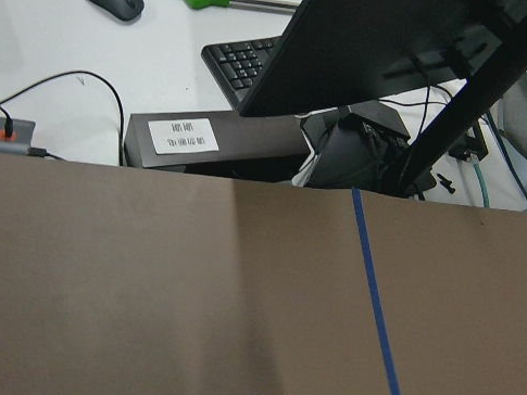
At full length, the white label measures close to 7.6 cm.
